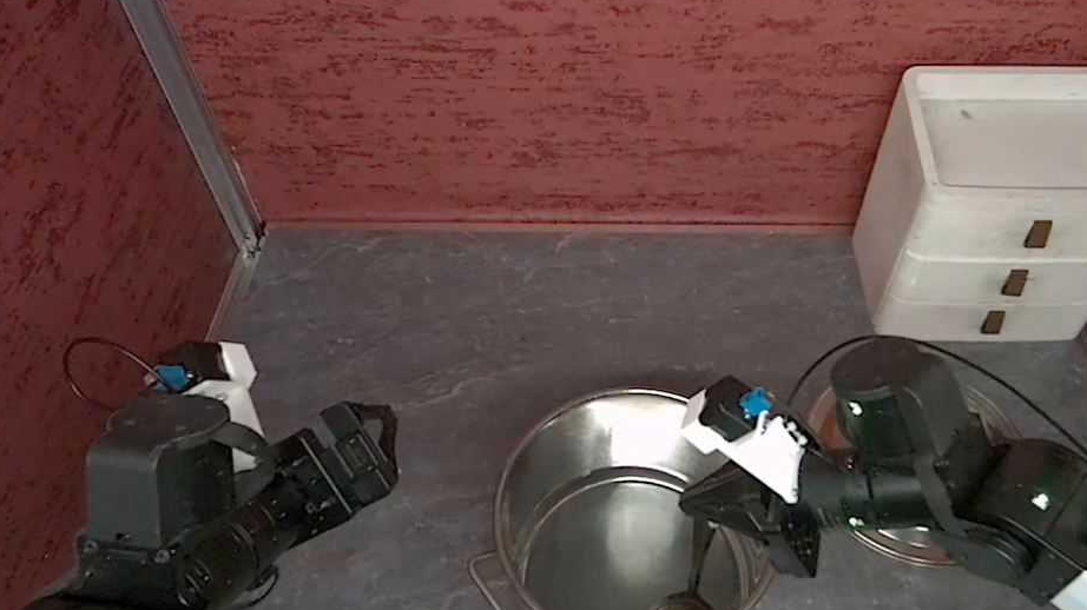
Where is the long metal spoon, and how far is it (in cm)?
(429, 583), 90.5 cm
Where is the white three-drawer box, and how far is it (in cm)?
(980, 240), 98.9 cm
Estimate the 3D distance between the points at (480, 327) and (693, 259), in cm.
31.8
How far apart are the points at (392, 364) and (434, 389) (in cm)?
7.1
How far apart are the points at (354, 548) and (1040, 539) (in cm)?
71.1
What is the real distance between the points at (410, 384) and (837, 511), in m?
0.651
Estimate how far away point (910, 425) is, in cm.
50.5
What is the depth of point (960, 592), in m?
0.901
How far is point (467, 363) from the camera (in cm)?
107.9
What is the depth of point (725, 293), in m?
1.158
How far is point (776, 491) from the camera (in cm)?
57.1
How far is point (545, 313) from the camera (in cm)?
114.1
